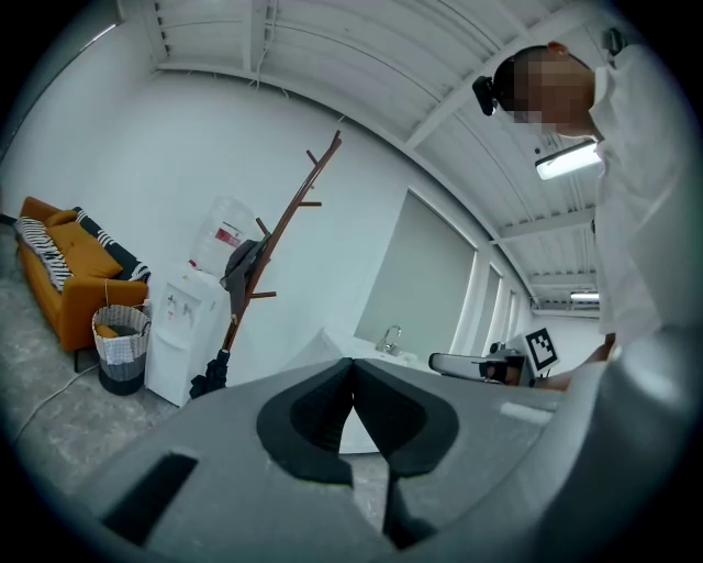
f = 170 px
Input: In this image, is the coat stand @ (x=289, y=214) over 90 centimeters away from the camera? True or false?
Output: false
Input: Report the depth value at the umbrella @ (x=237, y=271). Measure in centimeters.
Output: roughly 47 centimeters
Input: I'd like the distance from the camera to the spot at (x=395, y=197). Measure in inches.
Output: roughly 61 inches
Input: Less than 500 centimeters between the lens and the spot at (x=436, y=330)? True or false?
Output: true
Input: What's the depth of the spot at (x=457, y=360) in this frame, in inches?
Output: roughly 8 inches
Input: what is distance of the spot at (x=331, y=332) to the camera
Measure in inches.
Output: roughly 47 inches
